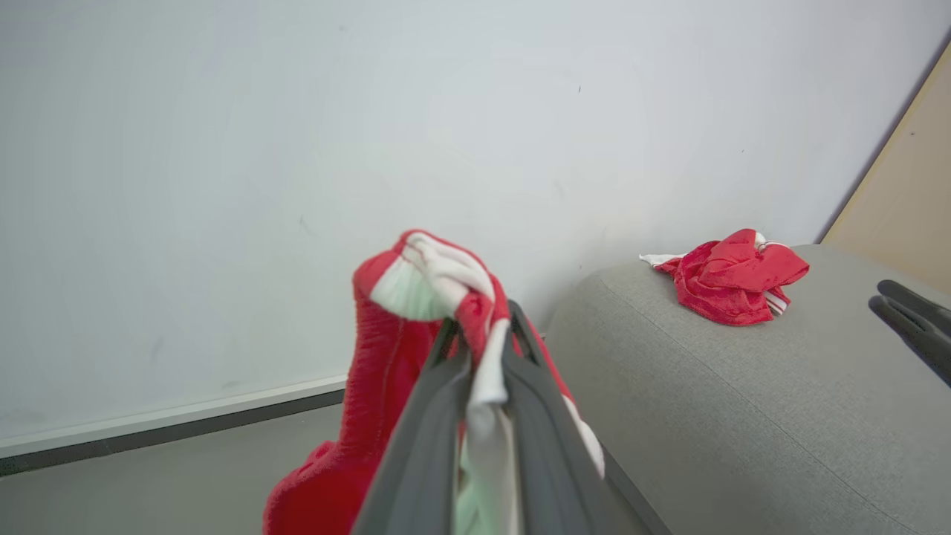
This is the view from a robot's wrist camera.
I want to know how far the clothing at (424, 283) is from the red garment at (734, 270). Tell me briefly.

58 cm

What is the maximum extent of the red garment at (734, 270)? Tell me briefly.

Estimated 19 cm.

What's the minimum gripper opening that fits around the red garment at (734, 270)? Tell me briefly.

13 cm, roughly.

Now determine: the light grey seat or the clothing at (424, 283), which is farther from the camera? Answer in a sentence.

I'd go with the light grey seat.

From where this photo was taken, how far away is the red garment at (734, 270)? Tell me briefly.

Looks like 52 cm.

